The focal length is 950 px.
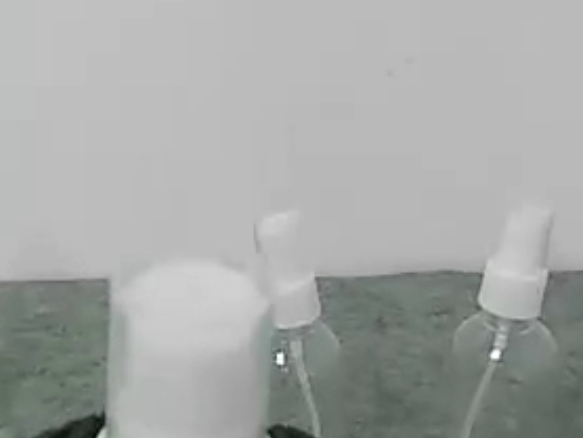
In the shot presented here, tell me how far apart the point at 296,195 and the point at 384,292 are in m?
0.069

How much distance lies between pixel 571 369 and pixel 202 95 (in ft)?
0.716

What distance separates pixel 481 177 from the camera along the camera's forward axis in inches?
19.76

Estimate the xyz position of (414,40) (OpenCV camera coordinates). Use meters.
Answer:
(0.059, -0.086, 0.465)

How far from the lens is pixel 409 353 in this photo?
1.476ft

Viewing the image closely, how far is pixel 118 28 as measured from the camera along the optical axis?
18.15 inches

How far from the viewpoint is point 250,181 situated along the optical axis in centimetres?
50.4

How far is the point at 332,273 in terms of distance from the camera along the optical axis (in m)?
0.530

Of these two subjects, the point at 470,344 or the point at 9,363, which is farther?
the point at 9,363

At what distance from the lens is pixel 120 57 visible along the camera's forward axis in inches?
18.44

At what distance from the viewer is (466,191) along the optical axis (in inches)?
19.92

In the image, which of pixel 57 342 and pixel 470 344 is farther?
pixel 57 342

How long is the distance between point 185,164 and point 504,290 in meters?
0.227

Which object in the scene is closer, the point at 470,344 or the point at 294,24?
the point at 470,344

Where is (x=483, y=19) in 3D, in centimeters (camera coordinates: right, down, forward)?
(9.0, -9.4, 46.0)

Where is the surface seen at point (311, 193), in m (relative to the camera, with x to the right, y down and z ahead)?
(0.011, -0.013, 0.507)

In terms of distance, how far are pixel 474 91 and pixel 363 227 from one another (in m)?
0.093

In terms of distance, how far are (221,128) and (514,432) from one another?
8.82 inches

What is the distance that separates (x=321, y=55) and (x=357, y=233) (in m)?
0.104

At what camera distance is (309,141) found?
0.492 metres

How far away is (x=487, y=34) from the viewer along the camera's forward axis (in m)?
0.464
